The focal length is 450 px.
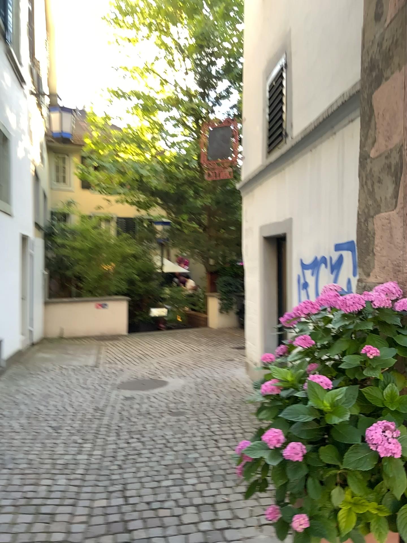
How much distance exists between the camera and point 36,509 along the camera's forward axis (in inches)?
107

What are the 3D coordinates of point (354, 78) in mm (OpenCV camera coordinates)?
(1049, -1295, 3139)

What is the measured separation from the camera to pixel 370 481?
1620mm

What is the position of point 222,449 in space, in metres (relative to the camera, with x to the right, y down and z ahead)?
(0.16, 1.45, 3.58)

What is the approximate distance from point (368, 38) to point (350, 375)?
5.48 ft

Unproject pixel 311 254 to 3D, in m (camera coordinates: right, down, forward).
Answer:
(1.00, -0.10, 4.14)

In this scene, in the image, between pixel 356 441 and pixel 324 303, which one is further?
pixel 324 303

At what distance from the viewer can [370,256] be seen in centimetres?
231

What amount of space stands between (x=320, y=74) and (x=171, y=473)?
342 centimetres

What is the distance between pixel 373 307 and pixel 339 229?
73.9 inches

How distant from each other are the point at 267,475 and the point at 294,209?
325cm

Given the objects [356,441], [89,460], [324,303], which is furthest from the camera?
[89,460]

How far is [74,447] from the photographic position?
367 centimetres

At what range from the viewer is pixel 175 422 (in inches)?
170

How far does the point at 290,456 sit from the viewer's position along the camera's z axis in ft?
5.69

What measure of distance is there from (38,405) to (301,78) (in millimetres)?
4337

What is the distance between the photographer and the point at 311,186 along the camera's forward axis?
4137 millimetres

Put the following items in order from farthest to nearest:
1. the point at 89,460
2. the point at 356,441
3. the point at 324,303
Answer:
the point at 89,460
the point at 324,303
the point at 356,441

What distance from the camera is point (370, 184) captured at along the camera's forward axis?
2.31 m

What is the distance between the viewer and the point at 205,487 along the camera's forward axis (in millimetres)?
2922

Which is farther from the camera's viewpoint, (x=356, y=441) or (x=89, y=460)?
(x=89, y=460)

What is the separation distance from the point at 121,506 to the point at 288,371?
155cm
